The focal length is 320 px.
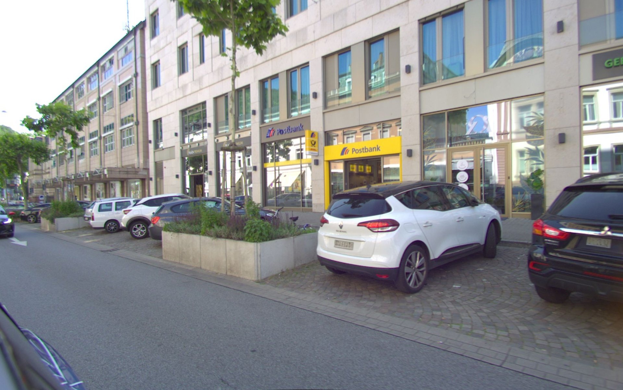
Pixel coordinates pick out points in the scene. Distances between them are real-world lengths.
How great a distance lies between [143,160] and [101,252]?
21.9 m

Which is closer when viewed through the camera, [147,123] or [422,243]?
[422,243]

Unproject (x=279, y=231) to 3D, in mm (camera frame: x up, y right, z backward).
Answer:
(-732, -556, -6544)

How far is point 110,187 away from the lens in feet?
123

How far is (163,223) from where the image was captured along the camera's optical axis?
27.3ft

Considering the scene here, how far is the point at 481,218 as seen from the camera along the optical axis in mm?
6032

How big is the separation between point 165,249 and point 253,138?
36.1 feet

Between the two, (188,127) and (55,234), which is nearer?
(55,234)

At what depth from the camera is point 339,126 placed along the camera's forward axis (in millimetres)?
15571

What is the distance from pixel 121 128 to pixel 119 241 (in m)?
25.5

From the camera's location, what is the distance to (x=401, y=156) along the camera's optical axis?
43.9ft

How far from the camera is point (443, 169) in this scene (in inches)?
495

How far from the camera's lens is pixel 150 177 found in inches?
1169

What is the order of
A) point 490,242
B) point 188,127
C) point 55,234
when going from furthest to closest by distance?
point 188,127 → point 55,234 → point 490,242

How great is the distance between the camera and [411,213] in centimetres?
493

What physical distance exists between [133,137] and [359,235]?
105ft

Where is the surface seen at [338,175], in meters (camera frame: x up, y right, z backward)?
(0.90, 1.60, -16.13)

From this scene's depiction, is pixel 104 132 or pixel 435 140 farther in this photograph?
pixel 104 132

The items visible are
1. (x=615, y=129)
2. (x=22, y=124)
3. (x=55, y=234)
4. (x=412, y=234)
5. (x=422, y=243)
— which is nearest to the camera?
(x=412, y=234)

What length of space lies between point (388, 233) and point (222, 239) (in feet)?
11.6

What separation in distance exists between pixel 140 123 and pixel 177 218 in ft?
78.7

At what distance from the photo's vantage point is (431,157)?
41.6 feet

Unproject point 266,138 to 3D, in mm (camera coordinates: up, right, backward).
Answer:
(3169, -2336, -19011)
